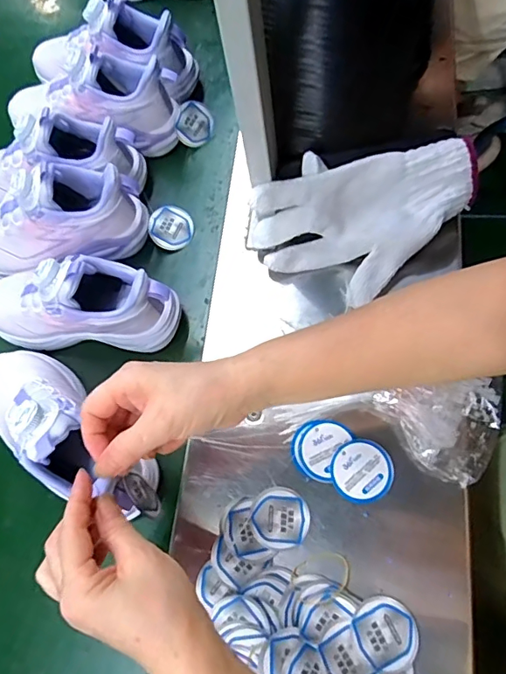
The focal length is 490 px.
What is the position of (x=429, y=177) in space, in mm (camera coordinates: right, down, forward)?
(158, -143, 444)

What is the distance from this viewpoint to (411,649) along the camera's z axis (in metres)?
0.36

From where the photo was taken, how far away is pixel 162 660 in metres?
0.27

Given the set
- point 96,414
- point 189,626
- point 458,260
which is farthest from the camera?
point 458,260

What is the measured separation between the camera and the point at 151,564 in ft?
0.95

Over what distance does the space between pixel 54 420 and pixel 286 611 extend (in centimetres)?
23.2

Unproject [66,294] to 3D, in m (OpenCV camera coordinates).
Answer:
(-0.164, -0.038, 0.428)

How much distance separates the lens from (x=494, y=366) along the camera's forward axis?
34.6 centimetres

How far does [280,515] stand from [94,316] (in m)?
0.24

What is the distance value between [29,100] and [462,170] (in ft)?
1.66

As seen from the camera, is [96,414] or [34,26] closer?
[96,414]

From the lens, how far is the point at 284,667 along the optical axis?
1.158 feet

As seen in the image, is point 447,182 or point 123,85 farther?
point 123,85

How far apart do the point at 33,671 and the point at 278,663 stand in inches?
8.74

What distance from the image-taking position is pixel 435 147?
0.43 metres

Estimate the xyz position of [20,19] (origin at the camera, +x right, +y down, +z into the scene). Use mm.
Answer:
(-346, -472, 722)

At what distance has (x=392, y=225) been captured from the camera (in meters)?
0.46

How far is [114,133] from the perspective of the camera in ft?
1.66

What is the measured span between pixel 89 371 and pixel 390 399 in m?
0.30

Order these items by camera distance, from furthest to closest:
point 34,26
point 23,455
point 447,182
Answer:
1. point 34,26
2. point 447,182
3. point 23,455

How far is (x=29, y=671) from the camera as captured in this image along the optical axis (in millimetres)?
416

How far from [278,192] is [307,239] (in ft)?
0.20

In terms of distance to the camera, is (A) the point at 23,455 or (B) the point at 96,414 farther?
(A) the point at 23,455
